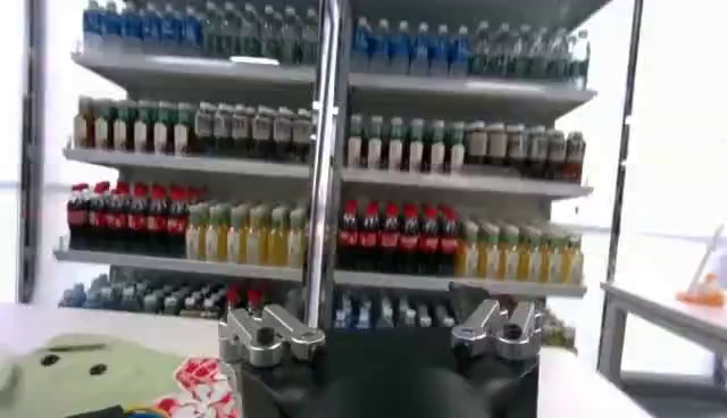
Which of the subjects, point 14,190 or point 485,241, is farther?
point 14,190

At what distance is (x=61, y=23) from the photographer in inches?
73.86

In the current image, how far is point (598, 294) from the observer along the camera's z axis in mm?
1751

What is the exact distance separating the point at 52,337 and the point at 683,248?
2510mm

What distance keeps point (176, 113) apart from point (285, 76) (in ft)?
1.36

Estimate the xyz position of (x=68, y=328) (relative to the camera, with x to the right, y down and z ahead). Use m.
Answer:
(-0.437, 0.164, 0.542)

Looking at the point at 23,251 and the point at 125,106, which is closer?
the point at 125,106

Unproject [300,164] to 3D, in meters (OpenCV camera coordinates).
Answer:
(-0.244, -0.188, 1.354)

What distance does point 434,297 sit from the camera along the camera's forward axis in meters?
1.54

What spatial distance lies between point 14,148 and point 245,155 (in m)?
1.48

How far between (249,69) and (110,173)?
3.164 ft

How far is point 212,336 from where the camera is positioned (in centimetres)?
55.3

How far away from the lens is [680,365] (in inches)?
79.82

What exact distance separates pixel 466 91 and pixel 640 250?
135.3 centimetres

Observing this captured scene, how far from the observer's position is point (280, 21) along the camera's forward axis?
135.1 cm

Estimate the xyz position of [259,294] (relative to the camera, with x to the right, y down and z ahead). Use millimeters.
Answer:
(-395, 284, 1366)

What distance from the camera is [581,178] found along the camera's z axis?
4.469ft

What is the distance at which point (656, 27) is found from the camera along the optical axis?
1837 millimetres

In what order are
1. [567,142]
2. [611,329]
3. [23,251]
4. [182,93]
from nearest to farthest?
[611,329] → [567,142] → [182,93] → [23,251]

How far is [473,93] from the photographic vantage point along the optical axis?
136.7 centimetres

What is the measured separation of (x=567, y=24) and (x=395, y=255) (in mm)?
1137

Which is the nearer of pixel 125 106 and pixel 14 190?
pixel 125 106

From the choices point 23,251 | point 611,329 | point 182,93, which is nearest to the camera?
point 611,329
